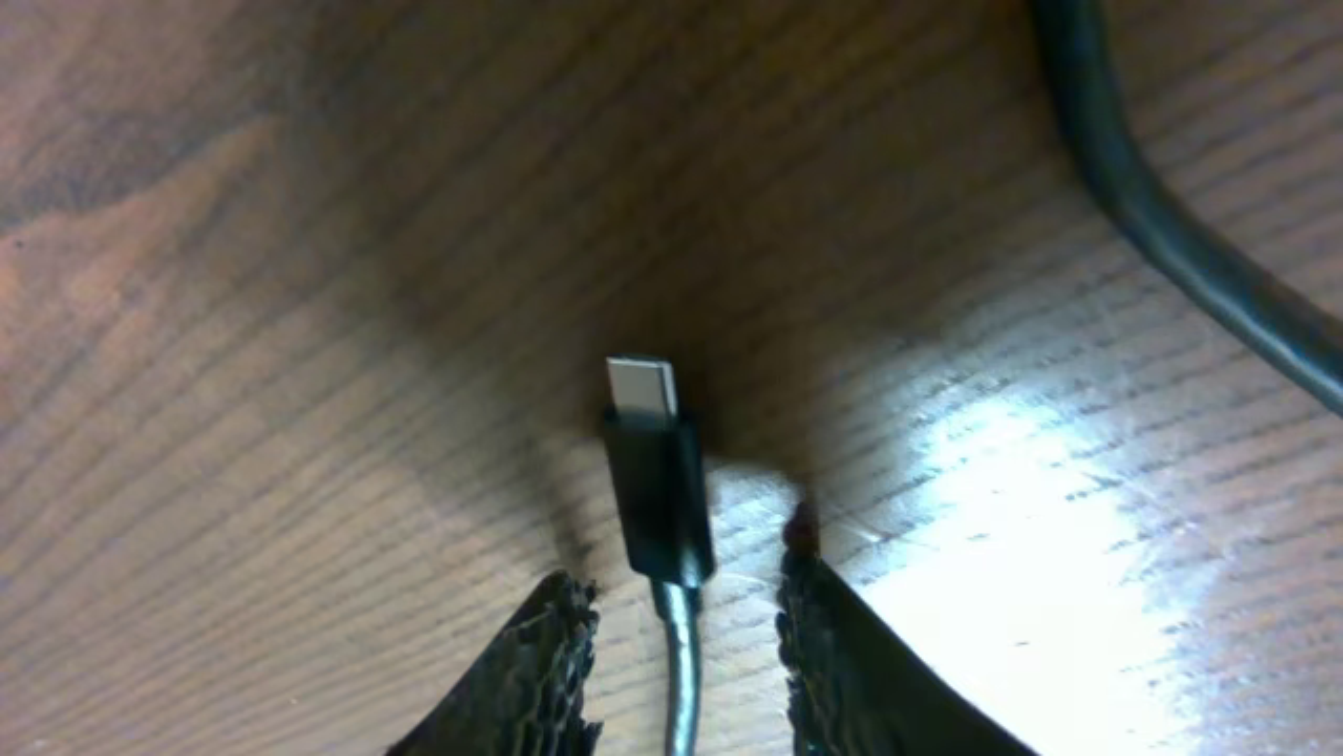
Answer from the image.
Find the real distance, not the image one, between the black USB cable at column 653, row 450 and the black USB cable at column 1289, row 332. around 6.7 centimeters
